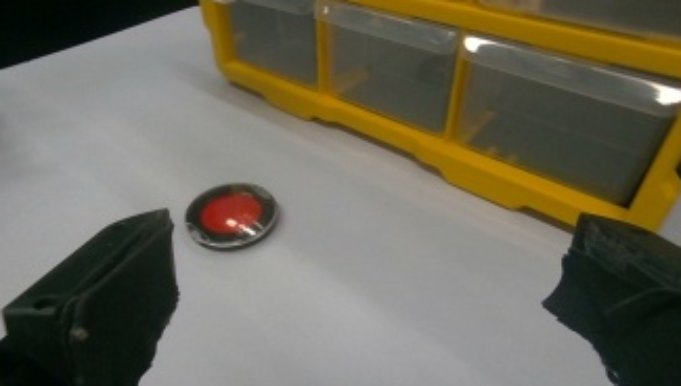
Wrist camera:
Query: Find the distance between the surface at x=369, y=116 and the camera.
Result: The camera is 36.4 centimeters from the surface at x=369, y=116.
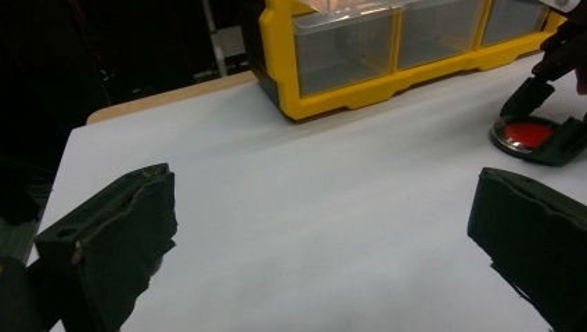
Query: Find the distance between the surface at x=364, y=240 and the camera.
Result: The camera is 20.4 centimeters from the surface at x=364, y=240.
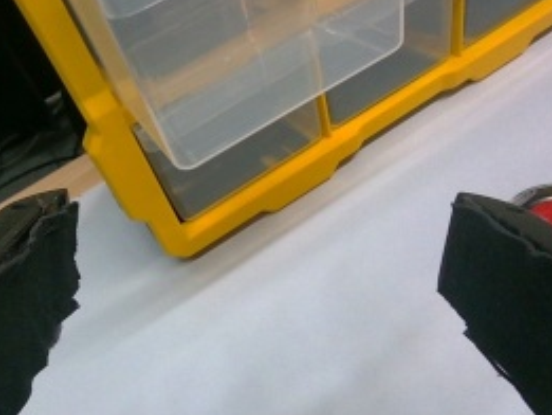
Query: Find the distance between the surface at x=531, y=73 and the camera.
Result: The camera is 36.3 centimeters from the surface at x=531, y=73.
